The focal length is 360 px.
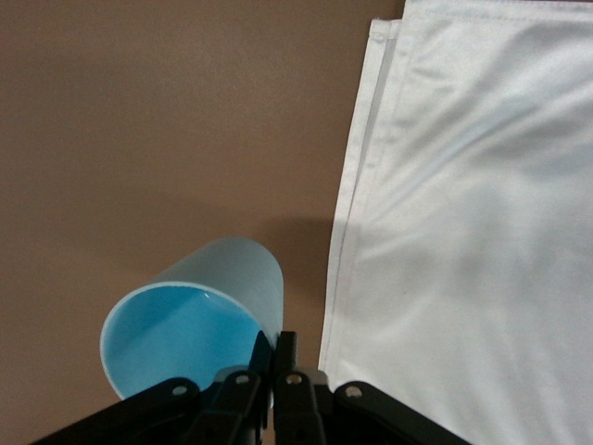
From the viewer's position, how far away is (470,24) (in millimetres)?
213

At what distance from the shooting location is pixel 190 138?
0.27 metres

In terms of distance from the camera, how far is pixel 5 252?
0.33 m

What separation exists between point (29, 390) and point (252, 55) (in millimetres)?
416

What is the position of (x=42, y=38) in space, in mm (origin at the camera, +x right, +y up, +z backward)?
(-189, 138, -262)

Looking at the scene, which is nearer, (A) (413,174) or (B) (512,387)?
(A) (413,174)

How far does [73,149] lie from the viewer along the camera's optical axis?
287 millimetres

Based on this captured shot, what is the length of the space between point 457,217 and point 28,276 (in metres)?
0.38

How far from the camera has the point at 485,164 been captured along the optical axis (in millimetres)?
237

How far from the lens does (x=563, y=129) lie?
0.22 metres

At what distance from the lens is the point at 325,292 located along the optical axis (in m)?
0.29

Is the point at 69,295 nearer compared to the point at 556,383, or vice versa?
the point at 556,383

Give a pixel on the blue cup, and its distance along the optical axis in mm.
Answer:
(200, 310), 222 mm

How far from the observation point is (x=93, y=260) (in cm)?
31.7

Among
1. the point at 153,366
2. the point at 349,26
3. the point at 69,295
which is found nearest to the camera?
the point at 153,366

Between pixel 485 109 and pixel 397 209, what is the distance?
83 millimetres

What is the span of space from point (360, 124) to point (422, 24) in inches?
2.71

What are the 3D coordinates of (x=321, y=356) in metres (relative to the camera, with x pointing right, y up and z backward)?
(0.019, -0.111, -0.308)
